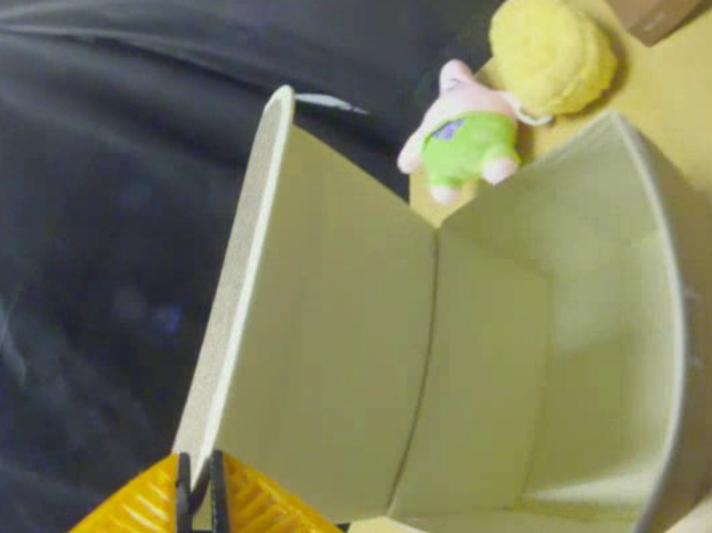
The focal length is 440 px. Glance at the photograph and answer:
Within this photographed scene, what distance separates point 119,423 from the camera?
0.515 meters

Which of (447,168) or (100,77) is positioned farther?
(100,77)

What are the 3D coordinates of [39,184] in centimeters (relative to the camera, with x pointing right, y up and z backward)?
(-51.6, 17.3, -58.0)

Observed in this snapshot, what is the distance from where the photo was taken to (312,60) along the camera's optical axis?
2.755ft

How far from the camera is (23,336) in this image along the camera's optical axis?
48.8 cm

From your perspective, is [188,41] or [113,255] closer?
[113,255]

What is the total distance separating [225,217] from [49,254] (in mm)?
314

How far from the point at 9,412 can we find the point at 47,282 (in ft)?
0.789

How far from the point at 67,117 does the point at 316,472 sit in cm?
82.0

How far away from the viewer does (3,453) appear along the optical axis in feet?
1.335

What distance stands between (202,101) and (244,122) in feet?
0.328

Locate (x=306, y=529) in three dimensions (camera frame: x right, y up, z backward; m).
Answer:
(-0.006, -0.074, -0.090)

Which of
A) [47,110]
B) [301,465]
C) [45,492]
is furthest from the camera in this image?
[47,110]

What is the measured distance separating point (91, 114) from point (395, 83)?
63.9 centimetres

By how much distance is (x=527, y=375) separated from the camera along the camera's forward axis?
318 mm

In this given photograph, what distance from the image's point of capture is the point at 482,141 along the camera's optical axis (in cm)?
48.8

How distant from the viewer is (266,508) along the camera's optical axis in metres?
0.098

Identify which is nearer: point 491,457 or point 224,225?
point 491,457

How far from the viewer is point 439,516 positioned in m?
0.241

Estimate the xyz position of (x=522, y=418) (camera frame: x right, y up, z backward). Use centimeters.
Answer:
(14.0, -12.8, -30.8)

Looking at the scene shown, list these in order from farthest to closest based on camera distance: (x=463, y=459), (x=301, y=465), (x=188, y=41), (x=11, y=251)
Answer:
1. (x=188, y=41)
2. (x=11, y=251)
3. (x=463, y=459)
4. (x=301, y=465)

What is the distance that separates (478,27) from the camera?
0.727 meters

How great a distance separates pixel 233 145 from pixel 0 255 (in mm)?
504
